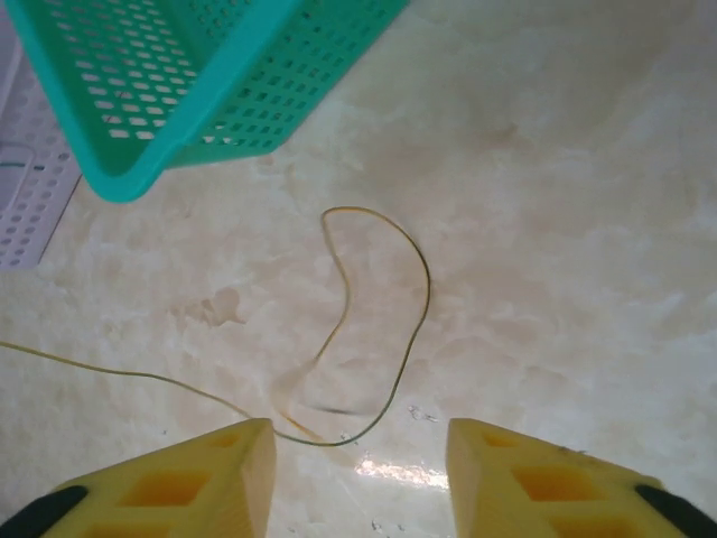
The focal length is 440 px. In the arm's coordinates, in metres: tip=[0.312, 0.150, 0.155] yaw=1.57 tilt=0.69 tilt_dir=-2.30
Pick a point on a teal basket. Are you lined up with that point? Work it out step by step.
Teal basket: at (158, 84)
Going straight down, the gripper lands at: (514, 341)
Gap right in the image ≈ -0.197 m
Gap up in the image ≈ 0.151 m
Image right, in the arm's axes = (cos(yaw), sin(yaw)) = (cos(1.57), sin(1.57)) = (0.001, 1.000)
Image up, in the arm's axes = (-sin(yaw), cos(yaw)) = (-1.000, 0.001)
Move = gap right × image right + gap up × image up = -0.197 × (0.001, 1.000) + 0.151 × (-1.000, 0.001) = (-0.151, -0.197) m
Goal = tip + move = (0.312, 0.150) + (-0.151, -0.197) = (0.161, -0.047) m
Length of the move = √((-0.151)² + (-0.197)²) = 0.248 m
Lined up (within 0.02 m)? 0.248 ≥ 0.02, so no
